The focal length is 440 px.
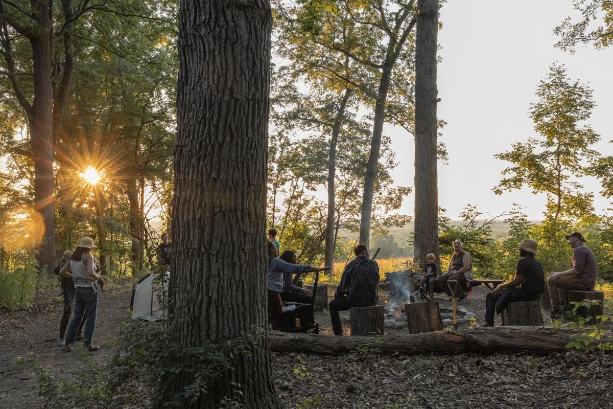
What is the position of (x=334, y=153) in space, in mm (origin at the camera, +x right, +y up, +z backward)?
(1776, 3215, -27250)

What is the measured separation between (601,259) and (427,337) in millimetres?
17443

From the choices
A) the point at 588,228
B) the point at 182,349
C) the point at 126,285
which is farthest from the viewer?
the point at 588,228

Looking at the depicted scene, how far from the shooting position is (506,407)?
382 centimetres

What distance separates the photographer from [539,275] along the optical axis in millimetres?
6586

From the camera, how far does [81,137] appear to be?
20.3 meters

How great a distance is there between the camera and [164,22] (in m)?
15.7

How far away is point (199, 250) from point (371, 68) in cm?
1793

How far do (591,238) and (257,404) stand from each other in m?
21.8

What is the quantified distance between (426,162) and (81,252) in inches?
368

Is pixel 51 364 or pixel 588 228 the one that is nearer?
pixel 51 364

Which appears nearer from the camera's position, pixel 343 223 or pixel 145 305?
pixel 145 305

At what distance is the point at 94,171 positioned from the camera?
69.6ft

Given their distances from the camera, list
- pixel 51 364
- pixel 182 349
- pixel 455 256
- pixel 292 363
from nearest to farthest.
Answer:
pixel 182 349
pixel 292 363
pixel 51 364
pixel 455 256

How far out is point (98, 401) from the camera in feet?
12.1

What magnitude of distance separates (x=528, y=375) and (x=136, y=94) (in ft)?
70.2

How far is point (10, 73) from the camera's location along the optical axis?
1437cm

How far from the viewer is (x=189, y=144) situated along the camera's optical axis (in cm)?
352

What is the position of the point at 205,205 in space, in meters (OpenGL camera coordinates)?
(-0.79, -0.01, -3.43)

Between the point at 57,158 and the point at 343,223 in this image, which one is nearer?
the point at 57,158

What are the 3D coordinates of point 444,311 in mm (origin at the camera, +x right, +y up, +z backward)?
(2966, -2295, -9375)

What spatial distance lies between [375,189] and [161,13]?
61.7 feet

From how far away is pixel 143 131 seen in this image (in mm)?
21969
